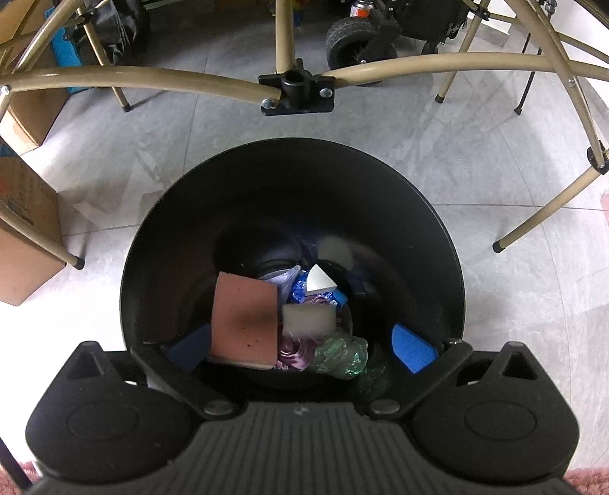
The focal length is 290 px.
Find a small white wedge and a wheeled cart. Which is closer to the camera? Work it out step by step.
Small white wedge: pixel (321, 280), depth: about 40.6 cm
Wheeled cart: pixel (353, 38), depth: about 48.6 cm
Comparison: 40.6 < 48.6
Answer: small white wedge
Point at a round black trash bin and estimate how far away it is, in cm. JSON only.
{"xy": [380, 182], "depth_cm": 20.4}
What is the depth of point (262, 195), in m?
0.245
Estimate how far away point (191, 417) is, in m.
0.059
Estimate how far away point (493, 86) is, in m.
0.701
